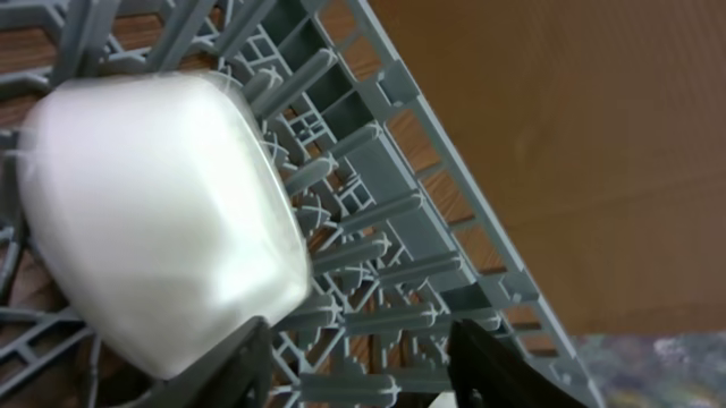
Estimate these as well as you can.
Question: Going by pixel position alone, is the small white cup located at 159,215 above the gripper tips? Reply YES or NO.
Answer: YES

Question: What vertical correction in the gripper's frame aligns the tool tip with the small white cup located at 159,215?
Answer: 25 millimeters up

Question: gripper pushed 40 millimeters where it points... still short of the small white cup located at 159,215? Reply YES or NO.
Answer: NO

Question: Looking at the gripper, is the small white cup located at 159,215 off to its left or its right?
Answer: left

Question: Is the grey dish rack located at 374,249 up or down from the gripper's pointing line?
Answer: down

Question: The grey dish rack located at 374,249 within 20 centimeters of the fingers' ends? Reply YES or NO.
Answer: YES

